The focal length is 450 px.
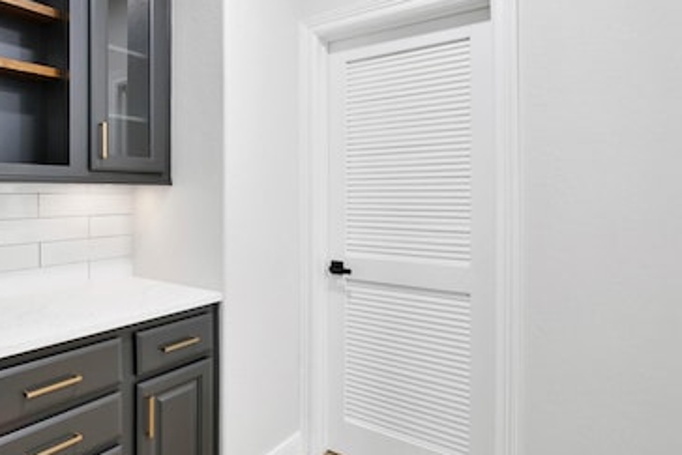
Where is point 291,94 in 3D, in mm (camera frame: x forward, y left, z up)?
(2162, 236, 650)

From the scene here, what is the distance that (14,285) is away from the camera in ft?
6.14

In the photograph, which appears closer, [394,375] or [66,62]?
[66,62]

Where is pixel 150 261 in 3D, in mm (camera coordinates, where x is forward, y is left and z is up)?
(2162, 884, -148)

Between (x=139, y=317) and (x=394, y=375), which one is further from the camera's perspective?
(x=394, y=375)

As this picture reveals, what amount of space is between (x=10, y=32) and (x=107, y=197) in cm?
76

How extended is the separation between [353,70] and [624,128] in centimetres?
119

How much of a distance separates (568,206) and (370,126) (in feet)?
3.08

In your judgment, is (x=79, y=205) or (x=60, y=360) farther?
(x=79, y=205)

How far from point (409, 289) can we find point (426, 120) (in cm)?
76

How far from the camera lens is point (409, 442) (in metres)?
2.10

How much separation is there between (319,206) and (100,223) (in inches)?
39.9

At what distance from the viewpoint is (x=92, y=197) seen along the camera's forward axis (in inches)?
82.3

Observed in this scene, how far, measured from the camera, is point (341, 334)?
7.47ft

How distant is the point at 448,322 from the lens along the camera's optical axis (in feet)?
6.45

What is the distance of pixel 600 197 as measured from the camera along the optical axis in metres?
1.50

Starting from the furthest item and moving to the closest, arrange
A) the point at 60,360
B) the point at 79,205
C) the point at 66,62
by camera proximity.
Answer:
the point at 79,205 → the point at 66,62 → the point at 60,360

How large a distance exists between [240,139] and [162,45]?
564 mm

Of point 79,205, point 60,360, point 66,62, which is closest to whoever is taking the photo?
point 60,360

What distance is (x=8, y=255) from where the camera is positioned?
6.07ft

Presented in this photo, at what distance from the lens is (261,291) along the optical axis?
2.05 meters

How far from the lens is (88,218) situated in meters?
2.08

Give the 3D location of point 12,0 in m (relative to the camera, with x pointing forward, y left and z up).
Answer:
(1.60, 1.17, 0.81)
